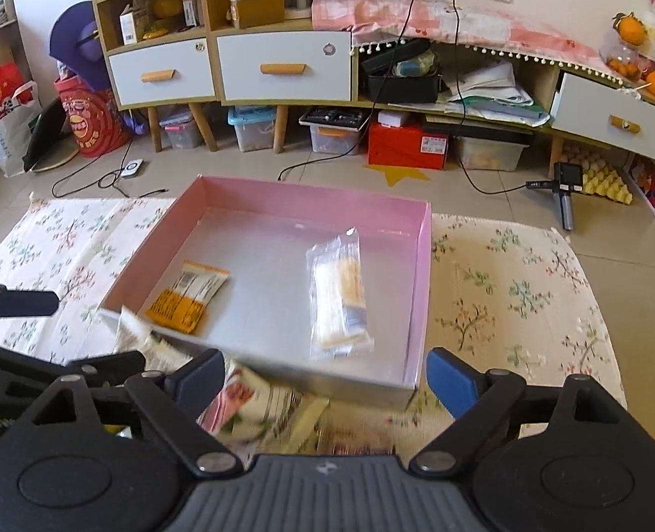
What's the straight distance from the red floor box seen at (407, 144) over to the pink box seen at (422, 277) in centimeters?
79.8 cm.

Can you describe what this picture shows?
A robot's black gripper is in front of a cloth-covered table with an open pink box and several packets on it, with low drawers and storage bins along the wall behind.

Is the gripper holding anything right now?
No, the gripper's jaws are open and nothing is held between them.

Which of these is closer to the viewer: the red floor box seen at (407, 144) or the pink box seen at (422, 277)?
The pink box.

Length of the straight line joining point (234, 310) and point (302, 292) in centimeters?
6.2 cm.

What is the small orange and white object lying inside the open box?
It is a small sealed packet.

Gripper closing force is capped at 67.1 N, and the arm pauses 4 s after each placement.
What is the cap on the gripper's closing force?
67.1 N

Which is more close to camera, point (302, 292) or point (120, 178)?
Point (302, 292).

